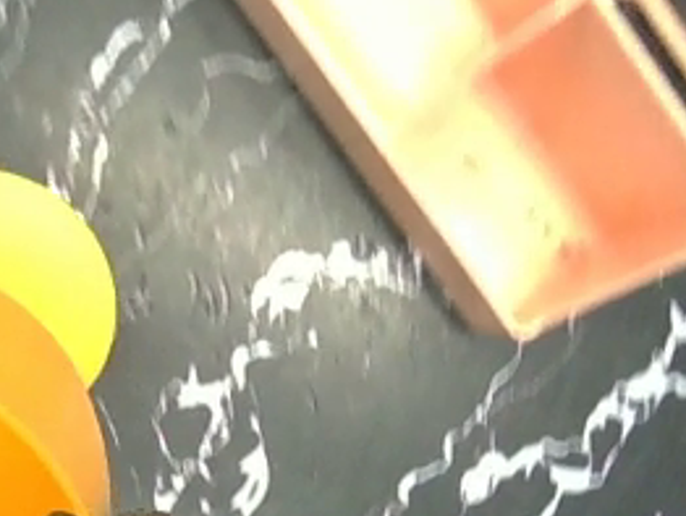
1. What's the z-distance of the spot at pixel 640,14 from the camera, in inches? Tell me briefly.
Looks like 16.5 in.
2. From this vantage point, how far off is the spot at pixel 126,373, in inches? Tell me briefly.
Close to 14.9 in.
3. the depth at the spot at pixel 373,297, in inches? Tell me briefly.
It's roughly 15.7 in from the lens.
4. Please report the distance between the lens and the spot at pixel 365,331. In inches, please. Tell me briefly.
15.6 in.
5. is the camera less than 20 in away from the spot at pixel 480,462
Yes.
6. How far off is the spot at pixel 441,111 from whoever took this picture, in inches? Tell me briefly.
The spot at pixel 441,111 sits about 15.3 in away.
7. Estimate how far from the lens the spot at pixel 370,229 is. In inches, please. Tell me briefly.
About 15.7 in from the camera.
